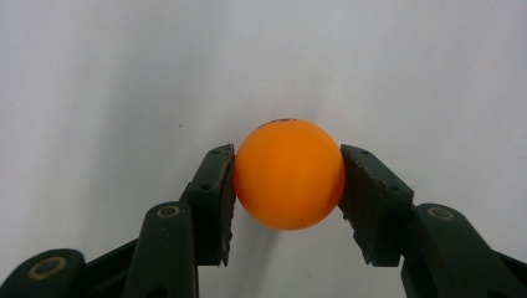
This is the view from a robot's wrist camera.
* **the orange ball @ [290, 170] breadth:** 35 millimetres
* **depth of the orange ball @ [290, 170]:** 78 millimetres
